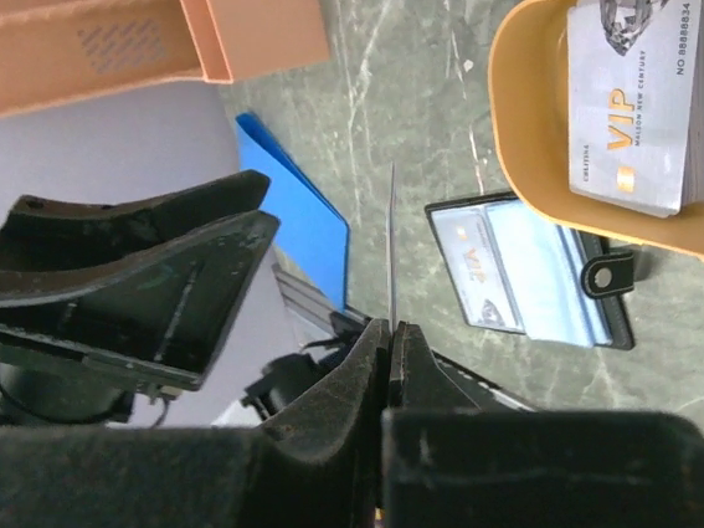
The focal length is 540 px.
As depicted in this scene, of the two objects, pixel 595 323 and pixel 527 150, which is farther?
pixel 595 323

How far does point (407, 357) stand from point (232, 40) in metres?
0.371

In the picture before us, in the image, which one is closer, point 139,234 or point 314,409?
point 314,409

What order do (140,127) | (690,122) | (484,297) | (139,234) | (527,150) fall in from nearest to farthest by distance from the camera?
(690,122) → (527,150) → (139,234) → (484,297) → (140,127)

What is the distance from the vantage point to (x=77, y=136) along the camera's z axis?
706 mm

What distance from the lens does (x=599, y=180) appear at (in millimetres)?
237

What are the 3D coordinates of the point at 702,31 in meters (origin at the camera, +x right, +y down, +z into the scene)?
(0.123, -0.082, 0.175)

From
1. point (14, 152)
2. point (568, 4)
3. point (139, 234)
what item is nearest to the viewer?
point (568, 4)

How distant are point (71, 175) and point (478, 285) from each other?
559mm

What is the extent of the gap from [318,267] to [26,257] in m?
0.429

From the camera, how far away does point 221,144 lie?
79.0cm

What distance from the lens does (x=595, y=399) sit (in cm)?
34.0

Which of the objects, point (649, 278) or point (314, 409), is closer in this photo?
point (314, 409)

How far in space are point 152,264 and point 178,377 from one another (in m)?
0.053

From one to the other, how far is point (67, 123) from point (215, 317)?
0.563 m

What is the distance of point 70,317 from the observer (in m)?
0.234

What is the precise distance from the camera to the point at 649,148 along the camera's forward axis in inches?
8.20

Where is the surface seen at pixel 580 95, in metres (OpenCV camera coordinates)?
(0.101, -0.075, 0.228)

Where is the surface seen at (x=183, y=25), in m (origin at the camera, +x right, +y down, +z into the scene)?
(-0.202, -0.289, 0.679)

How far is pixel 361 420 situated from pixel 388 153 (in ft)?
1.252

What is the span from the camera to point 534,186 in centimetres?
26.3

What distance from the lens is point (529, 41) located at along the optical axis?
0.238 meters

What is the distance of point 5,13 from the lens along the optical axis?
59.8 centimetres
